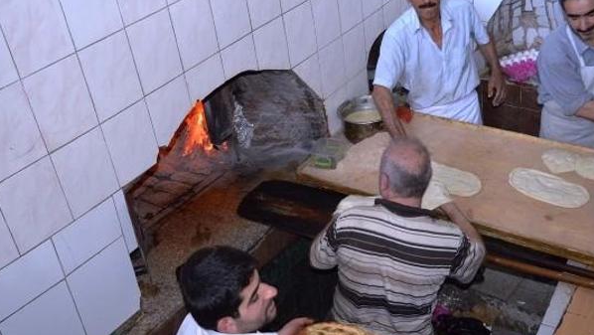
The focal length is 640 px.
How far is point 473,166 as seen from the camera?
3941mm

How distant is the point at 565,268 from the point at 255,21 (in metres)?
2.16

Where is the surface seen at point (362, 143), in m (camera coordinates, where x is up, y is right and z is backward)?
(0.16, 0.44, -4.36)

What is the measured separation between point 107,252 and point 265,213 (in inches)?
39.7

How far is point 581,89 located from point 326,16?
66.5 inches

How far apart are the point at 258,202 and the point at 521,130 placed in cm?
269

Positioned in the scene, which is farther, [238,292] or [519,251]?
[519,251]

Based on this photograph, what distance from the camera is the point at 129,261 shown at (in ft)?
11.1

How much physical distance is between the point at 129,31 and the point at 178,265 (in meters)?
1.36

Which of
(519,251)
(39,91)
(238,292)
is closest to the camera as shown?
(238,292)

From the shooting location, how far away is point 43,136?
111 inches

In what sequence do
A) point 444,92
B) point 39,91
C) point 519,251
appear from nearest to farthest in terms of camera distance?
point 39,91 → point 519,251 → point 444,92

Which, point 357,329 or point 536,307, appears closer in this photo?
point 357,329

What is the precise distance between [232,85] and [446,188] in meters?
1.66

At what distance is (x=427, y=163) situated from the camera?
2.78 m

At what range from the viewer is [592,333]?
289 cm

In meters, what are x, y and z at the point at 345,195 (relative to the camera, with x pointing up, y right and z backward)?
(-0.17, 0.30, -3.98)

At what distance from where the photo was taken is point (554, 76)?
3.88 metres

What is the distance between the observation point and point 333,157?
4174 mm

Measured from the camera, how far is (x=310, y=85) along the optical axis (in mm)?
4335

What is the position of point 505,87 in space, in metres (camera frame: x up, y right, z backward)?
(0.60, 1.57, -4.80)

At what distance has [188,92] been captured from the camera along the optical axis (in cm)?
345

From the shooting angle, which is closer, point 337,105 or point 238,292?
point 238,292
